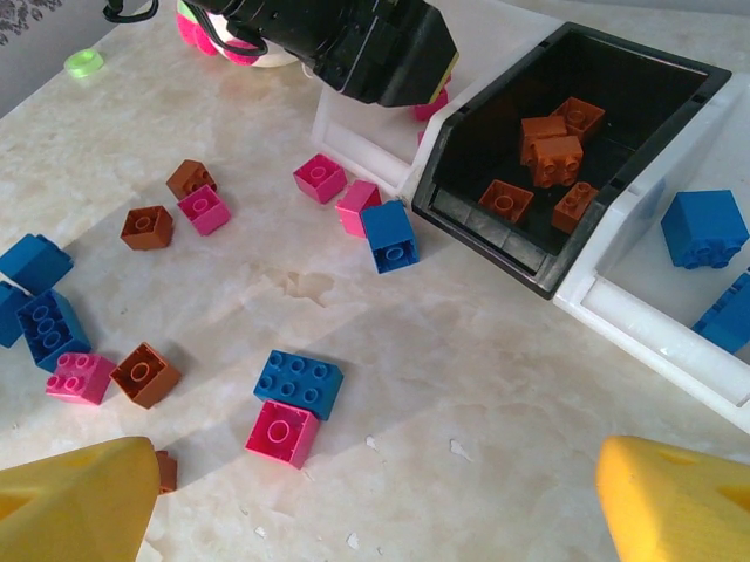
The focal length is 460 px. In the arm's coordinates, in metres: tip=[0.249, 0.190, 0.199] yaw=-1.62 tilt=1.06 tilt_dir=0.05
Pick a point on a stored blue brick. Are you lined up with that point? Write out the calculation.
Stored blue brick: at (703, 228)
Going straight down, the gripper lands at: (441, 545)
Error right in the image ~ 0.179 m
Error up in the image ~ 0.163 m
Image right, in the arm's axes = (cos(yaw), sin(yaw)) = (cos(-1.62), sin(-1.62)) = (-0.049, -0.999)
Image up, in the arm's axes = (-sin(yaw), cos(yaw)) = (0.999, -0.049)
Move = error right * image right + error up * image up = 0.179 * (-0.049, -0.999) + 0.163 * (0.999, -0.049) = (0.154, -0.187) m
Target = tip + move = (0.249, 0.190) + (0.154, -0.187) = (0.403, 0.003) m
Length of the move = sqrt(0.154**2 + (-0.187)**2) = 0.242 m
Lined up (within 0.02 m)? 0.242 >= 0.02, so no
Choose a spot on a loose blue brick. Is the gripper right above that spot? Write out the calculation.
Loose blue brick: at (301, 382)
Going straight down, the gripper lands at: (441, 545)
Error right in the image ~ -0.079 m
Error up in the image ~ 0.091 m
Image right, in the arm's axes = (cos(yaw), sin(yaw)) = (cos(-1.62), sin(-1.62)) = (-0.049, -0.999)
Image up, in the arm's axes = (-sin(yaw), cos(yaw)) = (0.999, -0.049)
Move = error right * image right + error up * image up = -0.079 * (-0.049, -0.999) + 0.091 * (0.999, -0.049) = (0.095, 0.074) m
Target = tip + move = (0.249, 0.190) + (0.095, 0.074) = (0.344, 0.264) m
Length of the move = sqrt(0.095**2 + 0.074**2) = 0.120 m
Lined up (within 0.02 m)? 0.120 >= 0.02, so no
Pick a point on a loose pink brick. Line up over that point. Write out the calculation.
Loose pink brick: at (283, 432)
Going straight down, the gripper lands at: (441, 545)
Error right in the image ~ -0.088 m
Error up in the image ~ 0.061 m
Image right, in the arm's axes = (cos(yaw), sin(yaw)) = (cos(-1.62), sin(-1.62)) = (-0.049, -0.999)
Image up, in the arm's axes = (-sin(yaw), cos(yaw)) = (0.999, -0.049)
Move = error right * image right + error up * image up = -0.088 * (-0.049, -0.999) + 0.061 * (0.999, -0.049) = (0.065, 0.085) m
Target = tip + move = (0.249, 0.190) + (0.065, 0.085) = (0.314, 0.275) m
Length of the move = sqrt(0.065**2 + 0.085**2) = 0.107 m
Lined up before the move (within 0.02 m)? 0.107 >= 0.02, so no
